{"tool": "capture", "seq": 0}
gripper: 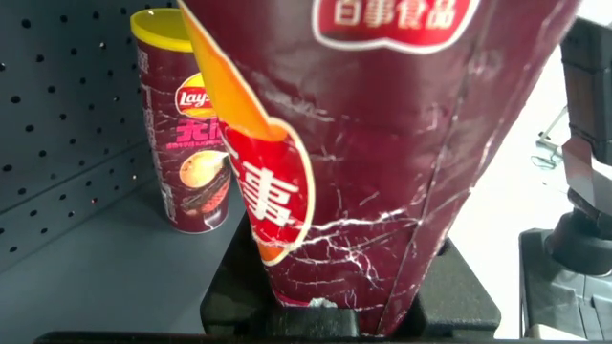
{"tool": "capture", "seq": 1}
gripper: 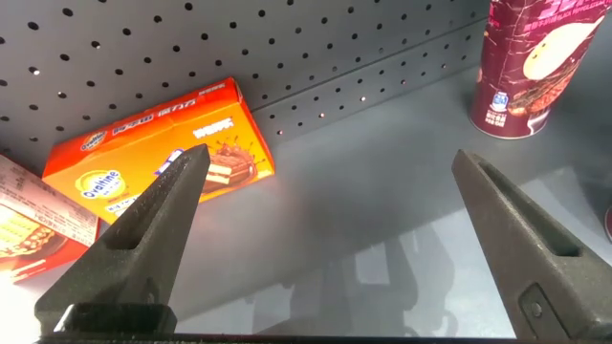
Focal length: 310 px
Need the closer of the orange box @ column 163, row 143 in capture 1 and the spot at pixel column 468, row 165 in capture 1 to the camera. The spot at pixel column 468, row 165 in capture 1.
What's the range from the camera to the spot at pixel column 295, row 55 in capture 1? 28.4 cm.
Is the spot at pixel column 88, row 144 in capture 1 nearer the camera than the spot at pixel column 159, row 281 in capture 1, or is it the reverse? The spot at pixel column 159, row 281 in capture 1.
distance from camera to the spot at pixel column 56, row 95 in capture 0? 26.7 cm.
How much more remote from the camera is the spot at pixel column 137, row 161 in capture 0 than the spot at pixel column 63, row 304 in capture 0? 10.6 cm.
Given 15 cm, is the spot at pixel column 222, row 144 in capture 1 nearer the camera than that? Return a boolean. False
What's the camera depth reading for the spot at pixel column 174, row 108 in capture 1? 26.3 cm.
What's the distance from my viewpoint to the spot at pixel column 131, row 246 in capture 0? 31.0 cm.
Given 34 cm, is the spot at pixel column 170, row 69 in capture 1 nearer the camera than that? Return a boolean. True
